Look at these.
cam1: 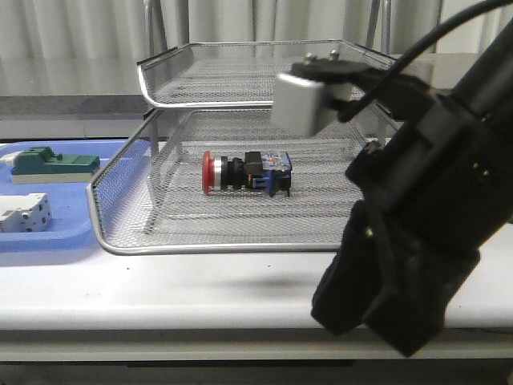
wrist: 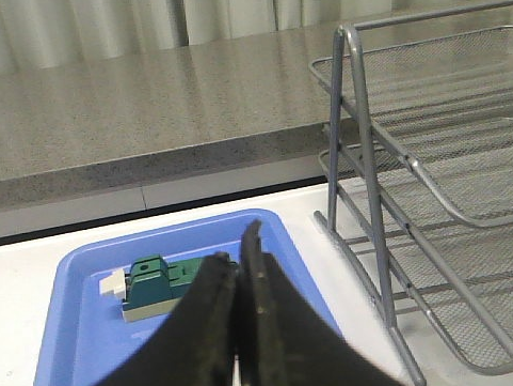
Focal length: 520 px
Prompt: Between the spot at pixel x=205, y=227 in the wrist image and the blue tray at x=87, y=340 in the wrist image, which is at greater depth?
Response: The spot at pixel x=205, y=227 in the wrist image

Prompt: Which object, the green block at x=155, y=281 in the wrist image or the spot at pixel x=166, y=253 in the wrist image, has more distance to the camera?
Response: The spot at pixel x=166, y=253 in the wrist image

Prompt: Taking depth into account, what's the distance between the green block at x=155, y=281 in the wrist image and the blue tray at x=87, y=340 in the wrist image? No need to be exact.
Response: About 88 millimeters

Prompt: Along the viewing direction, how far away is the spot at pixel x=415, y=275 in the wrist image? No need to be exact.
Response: About 539 millimeters

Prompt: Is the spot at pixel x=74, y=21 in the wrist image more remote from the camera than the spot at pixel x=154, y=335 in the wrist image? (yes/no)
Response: Yes

